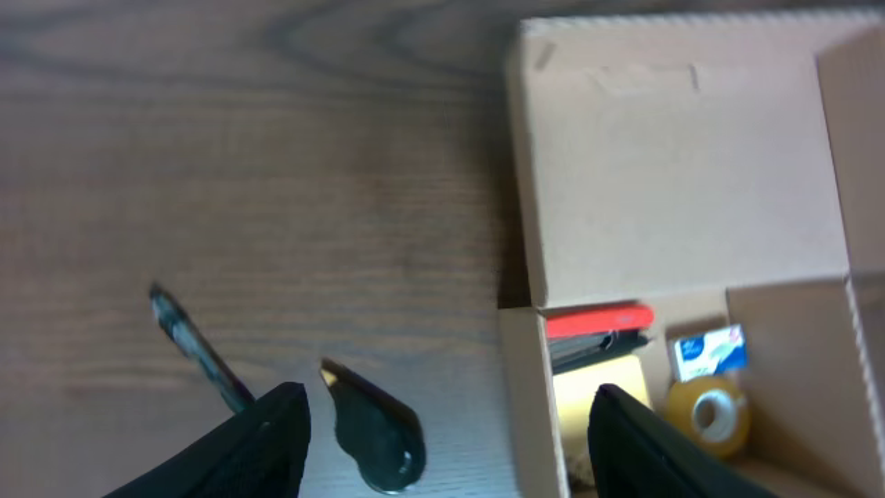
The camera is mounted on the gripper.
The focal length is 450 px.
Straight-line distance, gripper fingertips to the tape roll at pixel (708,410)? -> 31.7 centimeters from the fingertips.
